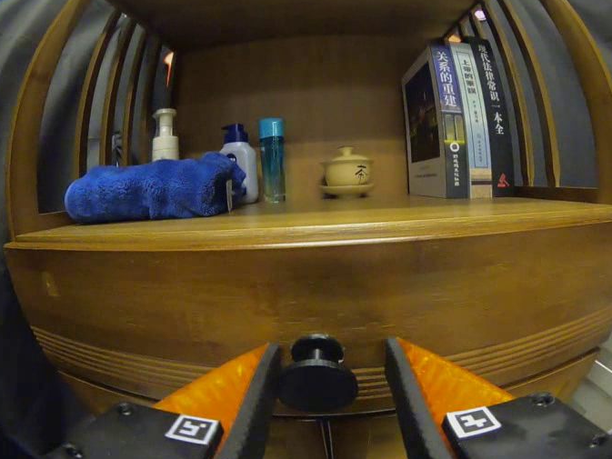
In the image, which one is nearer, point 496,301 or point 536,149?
point 496,301

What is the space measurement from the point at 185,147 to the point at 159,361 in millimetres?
472

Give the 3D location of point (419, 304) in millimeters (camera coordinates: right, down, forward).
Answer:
(65, 50, 155)

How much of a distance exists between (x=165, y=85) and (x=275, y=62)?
224mm

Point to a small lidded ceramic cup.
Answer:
(347, 172)

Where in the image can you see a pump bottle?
(165, 135)

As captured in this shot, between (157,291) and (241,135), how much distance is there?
1.169ft

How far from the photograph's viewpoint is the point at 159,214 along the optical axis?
24.5 cm

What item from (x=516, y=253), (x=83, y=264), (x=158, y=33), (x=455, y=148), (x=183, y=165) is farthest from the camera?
(x=158, y=33)

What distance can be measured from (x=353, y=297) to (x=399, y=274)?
3.0 centimetres

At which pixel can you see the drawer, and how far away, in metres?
(323, 302), 0.157 metres

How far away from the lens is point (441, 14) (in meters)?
0.349

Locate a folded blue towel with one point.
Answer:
[152, 190]

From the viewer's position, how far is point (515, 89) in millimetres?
265

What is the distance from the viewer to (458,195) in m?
0.328

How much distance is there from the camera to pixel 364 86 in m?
0.482

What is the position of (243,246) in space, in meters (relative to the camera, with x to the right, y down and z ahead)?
(-0.034, 0.011, 0.156)

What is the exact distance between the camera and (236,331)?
0.531ft

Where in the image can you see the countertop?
(332, 223)

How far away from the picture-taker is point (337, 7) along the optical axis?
363mm

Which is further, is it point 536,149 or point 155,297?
point 536,149

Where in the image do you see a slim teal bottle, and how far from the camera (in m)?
(272,159), 0.452 m

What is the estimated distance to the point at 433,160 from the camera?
1.199 ft
